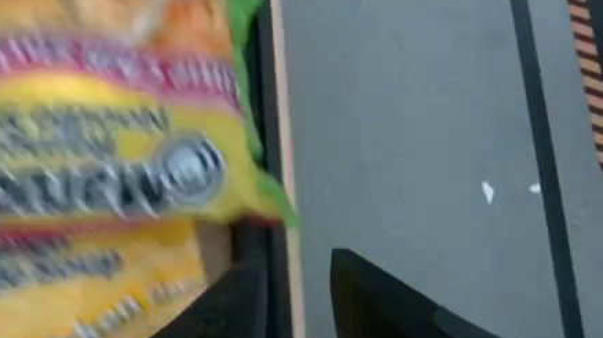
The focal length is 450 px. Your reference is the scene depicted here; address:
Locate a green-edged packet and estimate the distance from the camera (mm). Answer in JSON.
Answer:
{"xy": [30, 176], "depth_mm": 135}

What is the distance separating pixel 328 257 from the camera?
1.10 metres

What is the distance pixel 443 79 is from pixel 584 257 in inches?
26.99

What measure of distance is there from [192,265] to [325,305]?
97.1 cm

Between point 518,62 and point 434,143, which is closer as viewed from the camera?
point 434,143

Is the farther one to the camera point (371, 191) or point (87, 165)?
point (371, 191)

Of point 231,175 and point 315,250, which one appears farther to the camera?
point 315,250

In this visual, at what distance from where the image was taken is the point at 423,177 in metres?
1.25

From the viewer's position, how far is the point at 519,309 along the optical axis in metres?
1.28

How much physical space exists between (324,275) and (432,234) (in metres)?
0.34

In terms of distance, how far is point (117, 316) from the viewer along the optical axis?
0.446 ft

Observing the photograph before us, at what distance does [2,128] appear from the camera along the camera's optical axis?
0.13 metres

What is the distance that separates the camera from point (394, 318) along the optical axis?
70 millimetres

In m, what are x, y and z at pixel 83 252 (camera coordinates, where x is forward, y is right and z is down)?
(0.137, -0.071, 0.027)

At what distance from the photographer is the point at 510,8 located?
59.44 inches

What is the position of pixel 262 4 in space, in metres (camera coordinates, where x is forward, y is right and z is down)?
(0.202, -0.018, -0.074)

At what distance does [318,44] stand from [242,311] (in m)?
1.20

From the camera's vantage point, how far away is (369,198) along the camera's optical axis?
3.868 feet
